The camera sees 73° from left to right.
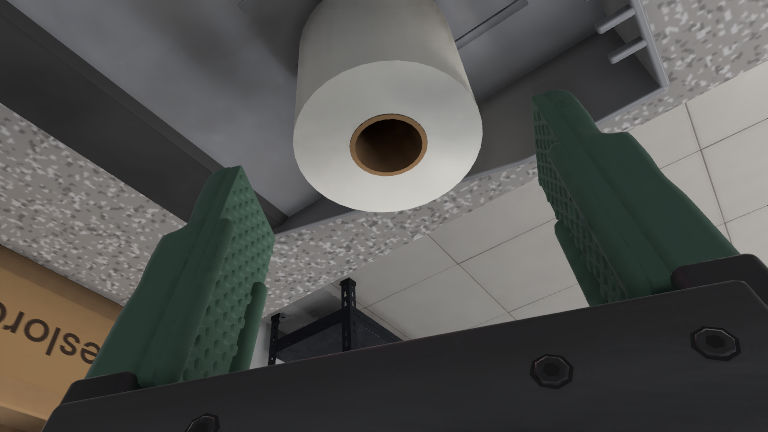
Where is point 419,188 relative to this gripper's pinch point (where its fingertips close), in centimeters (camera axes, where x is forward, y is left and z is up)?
(2.7, -1.0, -0.3)

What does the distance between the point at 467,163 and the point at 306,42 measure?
69mm

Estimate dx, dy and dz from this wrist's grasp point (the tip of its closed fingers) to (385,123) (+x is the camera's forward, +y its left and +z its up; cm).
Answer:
(3.9, 0.2, 2.1)

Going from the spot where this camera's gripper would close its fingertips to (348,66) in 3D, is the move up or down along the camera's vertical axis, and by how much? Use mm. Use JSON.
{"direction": "up", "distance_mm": 29}

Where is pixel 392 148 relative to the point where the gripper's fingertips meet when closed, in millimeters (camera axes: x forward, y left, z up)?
(28, -1, 11)

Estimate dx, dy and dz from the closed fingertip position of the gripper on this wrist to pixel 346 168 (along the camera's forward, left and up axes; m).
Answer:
(0.017, 0.015, 0.003)

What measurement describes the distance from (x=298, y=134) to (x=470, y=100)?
5.3 centimetres

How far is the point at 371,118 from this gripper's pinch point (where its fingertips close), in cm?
1.8

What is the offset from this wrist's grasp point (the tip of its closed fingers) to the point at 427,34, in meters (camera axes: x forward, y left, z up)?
(0.008, -0.011, 0.043)

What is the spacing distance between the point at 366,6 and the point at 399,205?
67 millimetres

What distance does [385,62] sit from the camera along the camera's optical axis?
144mm

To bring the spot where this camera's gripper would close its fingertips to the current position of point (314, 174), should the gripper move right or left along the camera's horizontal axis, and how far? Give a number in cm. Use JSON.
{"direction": "left", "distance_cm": 2.5}

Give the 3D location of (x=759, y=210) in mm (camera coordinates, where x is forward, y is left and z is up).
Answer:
(1710, -1236, 18)

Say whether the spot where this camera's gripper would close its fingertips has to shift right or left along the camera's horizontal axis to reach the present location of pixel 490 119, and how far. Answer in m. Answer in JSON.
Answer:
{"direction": "right", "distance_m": 0.041}

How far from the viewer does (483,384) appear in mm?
60

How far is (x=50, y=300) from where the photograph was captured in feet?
0.91

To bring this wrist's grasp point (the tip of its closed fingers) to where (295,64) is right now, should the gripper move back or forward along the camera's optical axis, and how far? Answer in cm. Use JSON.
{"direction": "forward", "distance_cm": 5.0}

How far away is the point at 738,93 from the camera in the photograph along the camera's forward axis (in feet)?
4.46

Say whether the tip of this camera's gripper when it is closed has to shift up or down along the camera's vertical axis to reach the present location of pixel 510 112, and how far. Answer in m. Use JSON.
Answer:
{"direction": "up", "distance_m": 0.029}

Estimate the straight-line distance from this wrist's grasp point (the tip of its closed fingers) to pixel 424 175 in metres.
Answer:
0.03
